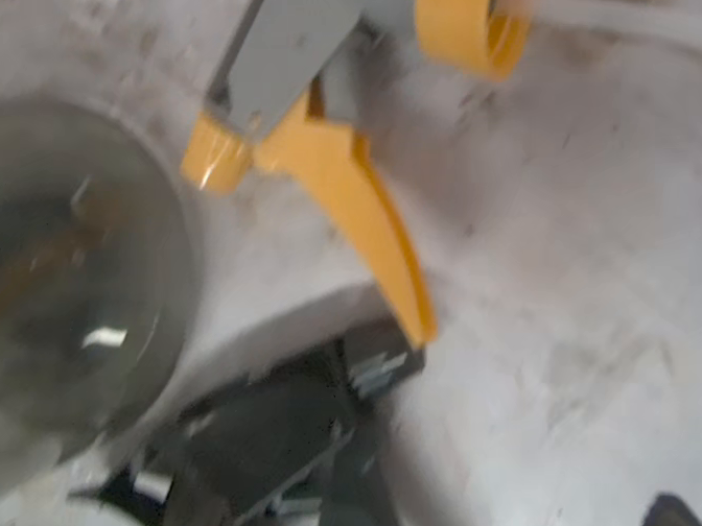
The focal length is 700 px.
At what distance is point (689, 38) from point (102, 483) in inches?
6.49

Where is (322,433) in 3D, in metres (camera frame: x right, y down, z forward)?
(-0.005, 0.033, 0.162)

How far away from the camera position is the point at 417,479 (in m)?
0.17

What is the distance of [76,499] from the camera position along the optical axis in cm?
18.9

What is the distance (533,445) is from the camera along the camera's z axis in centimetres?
16.3

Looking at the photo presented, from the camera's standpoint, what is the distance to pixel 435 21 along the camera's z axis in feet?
0.42

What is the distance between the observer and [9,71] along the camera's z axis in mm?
193

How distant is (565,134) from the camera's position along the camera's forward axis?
0.491 feet

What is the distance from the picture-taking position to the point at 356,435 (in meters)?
0.16

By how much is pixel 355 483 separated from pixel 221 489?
31 millimetres

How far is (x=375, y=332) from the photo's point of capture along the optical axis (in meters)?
0.16

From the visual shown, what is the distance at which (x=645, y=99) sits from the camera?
14.3 centimetres

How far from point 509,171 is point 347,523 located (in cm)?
7.9

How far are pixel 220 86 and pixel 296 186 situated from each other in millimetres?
28

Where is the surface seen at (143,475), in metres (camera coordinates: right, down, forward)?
(-0.048, 0.046, 0.188)

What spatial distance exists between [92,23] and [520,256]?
0.12 metres

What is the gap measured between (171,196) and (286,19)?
0.05m

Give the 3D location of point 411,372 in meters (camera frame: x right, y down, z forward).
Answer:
(0.014, 0.022, 0.162)
